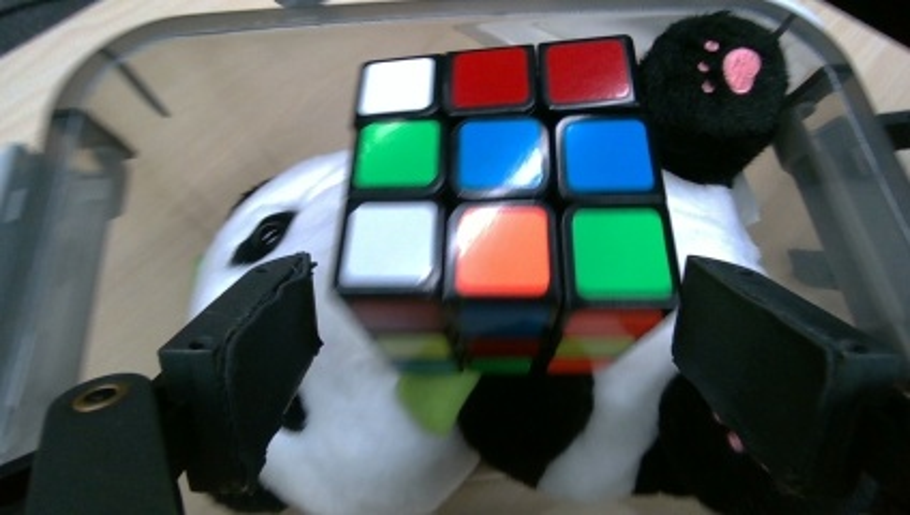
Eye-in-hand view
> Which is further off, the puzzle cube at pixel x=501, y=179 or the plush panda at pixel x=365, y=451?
plush panda
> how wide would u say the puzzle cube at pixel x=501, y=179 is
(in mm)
19
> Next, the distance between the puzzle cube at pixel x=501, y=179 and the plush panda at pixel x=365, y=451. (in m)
0.093
